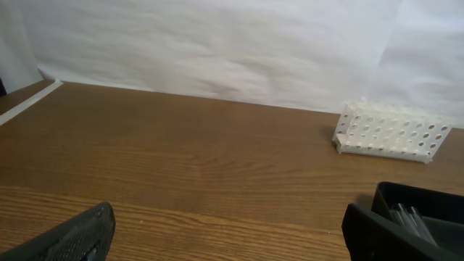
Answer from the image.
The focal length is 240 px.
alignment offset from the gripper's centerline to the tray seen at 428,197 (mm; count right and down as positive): +273, +157
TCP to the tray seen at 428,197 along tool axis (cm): 20.0
